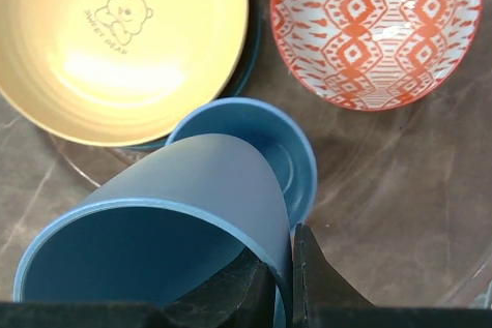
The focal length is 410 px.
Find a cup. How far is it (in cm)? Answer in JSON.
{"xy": [249, 119], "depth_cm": 24.5}
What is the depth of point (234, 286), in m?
0.089
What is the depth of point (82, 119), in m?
0.304
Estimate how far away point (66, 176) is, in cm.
35.6
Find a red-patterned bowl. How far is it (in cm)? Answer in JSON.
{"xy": [376, 16], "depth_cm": 27.3}
